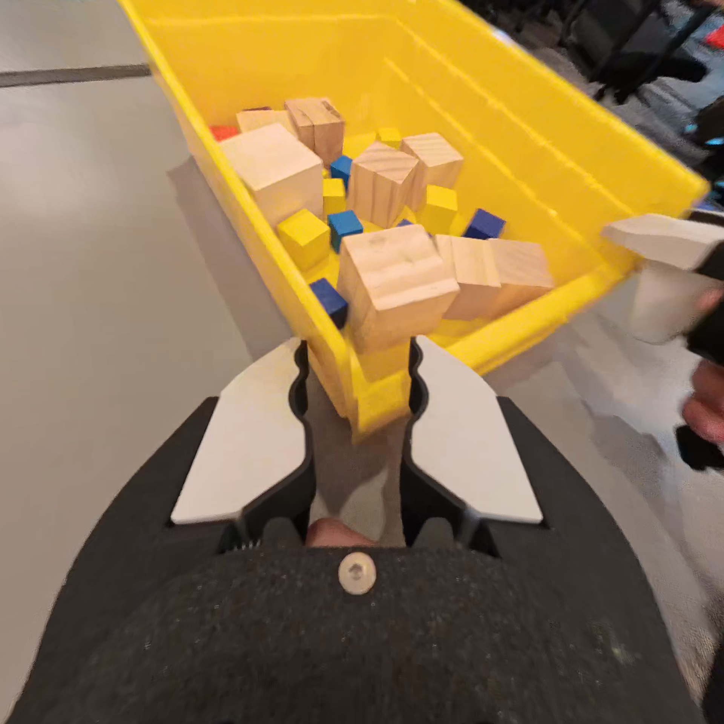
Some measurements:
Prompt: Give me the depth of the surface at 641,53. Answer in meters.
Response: 1.194

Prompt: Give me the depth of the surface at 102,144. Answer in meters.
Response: 0.249

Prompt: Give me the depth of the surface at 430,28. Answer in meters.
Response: 0.236

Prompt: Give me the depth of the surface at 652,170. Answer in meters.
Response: 0.163

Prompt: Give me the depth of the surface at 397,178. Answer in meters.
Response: 0.214

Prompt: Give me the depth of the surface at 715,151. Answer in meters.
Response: 0.923

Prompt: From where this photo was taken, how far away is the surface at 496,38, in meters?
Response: 0.201

